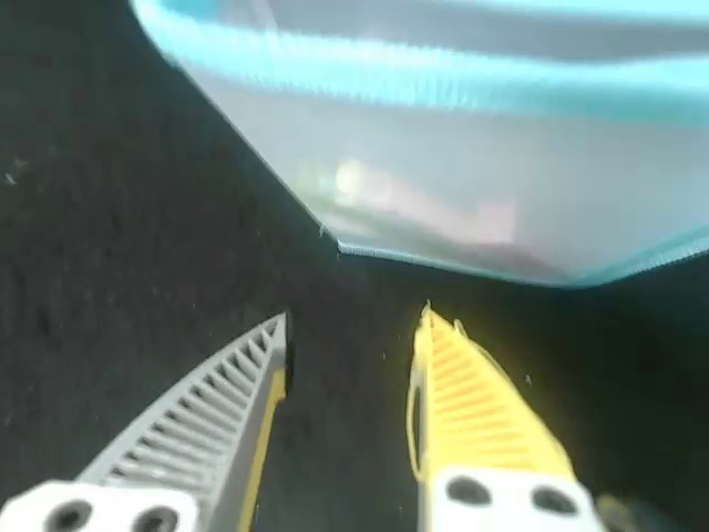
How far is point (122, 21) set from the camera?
14.24 inches

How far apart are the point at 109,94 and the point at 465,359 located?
1.080 ft

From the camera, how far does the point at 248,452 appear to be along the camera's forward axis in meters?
0.098

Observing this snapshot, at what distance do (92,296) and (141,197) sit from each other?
0.068 m

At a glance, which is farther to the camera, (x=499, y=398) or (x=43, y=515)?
(x=499, y=398)

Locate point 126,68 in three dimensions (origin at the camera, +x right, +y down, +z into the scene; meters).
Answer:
(-0.150, -0.133, 0.352)

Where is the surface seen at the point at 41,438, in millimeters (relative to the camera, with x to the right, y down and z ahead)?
(-172, 102, 289)

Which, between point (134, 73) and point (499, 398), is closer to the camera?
point (499, 398)

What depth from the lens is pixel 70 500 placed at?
0.072 metres

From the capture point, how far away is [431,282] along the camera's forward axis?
0.284m

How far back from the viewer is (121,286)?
0.310 meters

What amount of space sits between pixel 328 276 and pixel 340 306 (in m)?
0.019

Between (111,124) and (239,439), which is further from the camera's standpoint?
(111,124)

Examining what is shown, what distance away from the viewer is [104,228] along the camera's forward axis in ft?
1.057

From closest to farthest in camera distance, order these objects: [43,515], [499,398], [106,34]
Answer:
[43,515] < [499,398] < [106,34]

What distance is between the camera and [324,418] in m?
0.272

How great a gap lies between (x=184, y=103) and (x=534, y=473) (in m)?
0.324

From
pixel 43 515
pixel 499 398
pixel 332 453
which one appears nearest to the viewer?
pixel 43 515

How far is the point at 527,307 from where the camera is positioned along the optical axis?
27.4 centimetres

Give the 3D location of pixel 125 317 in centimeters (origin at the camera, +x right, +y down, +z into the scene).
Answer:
(-13.0, 3.5, 30.4)

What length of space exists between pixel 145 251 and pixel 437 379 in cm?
25.2

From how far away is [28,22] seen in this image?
37.3 centimetres

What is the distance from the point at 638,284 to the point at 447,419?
22.4cm
